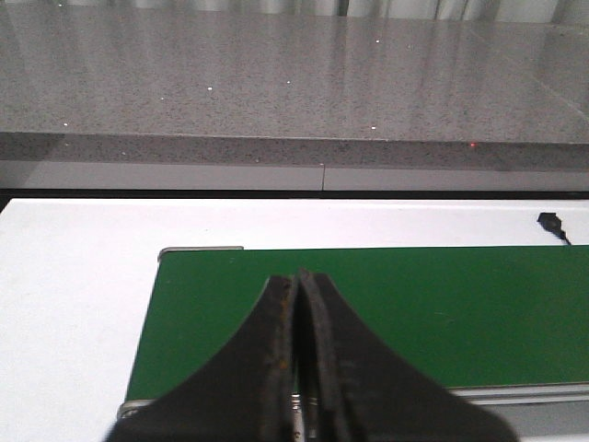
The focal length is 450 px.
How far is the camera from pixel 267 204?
611 millimetres

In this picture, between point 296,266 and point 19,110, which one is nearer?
point 296,266

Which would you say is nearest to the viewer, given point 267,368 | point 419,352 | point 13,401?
point 267,368

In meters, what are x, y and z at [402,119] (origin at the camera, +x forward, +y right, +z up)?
(0.621, 0.147, 0.112)

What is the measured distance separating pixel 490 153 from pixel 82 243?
1.700ft

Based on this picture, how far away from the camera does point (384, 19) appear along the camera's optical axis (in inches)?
42.43

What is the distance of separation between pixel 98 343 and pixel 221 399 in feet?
1.35

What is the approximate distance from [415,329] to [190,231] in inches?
12.07

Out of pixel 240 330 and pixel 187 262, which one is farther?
pixel 187 262

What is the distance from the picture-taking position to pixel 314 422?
0.09 meters

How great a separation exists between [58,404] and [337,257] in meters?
0.27

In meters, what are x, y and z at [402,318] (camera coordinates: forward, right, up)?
(0.371, 0.088, -0.096)

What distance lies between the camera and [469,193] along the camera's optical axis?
0.65 meters

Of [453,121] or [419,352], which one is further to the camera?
[453,121]

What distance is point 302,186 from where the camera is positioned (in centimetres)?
62.0

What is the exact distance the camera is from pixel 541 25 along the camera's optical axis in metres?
1.09

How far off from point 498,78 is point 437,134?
268 millimetres

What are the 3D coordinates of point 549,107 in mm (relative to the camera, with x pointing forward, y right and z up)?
(671, 375, 137)

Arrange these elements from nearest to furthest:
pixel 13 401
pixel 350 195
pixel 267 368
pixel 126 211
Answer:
pixel 267 368, pixel 13 401, pixel 126 211, pixel 350 195

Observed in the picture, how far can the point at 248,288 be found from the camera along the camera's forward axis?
15.45 inches

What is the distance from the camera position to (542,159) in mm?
595

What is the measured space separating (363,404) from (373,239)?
505 mm

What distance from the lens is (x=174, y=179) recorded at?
0.61 meters
